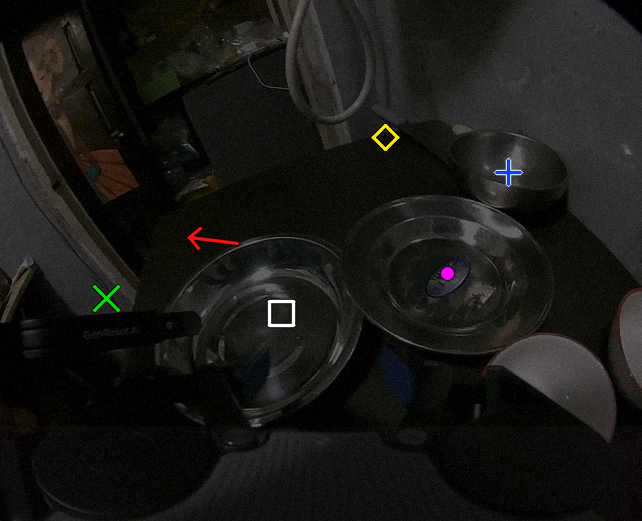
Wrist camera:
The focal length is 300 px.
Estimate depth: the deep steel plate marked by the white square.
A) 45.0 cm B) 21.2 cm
B
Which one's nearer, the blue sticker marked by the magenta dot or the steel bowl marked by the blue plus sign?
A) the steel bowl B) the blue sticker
B
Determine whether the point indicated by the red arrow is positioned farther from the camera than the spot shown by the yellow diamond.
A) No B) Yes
A
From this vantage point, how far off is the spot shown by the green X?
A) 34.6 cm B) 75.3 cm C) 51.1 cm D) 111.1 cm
B
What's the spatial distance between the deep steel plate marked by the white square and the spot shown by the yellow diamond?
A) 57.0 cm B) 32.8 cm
B
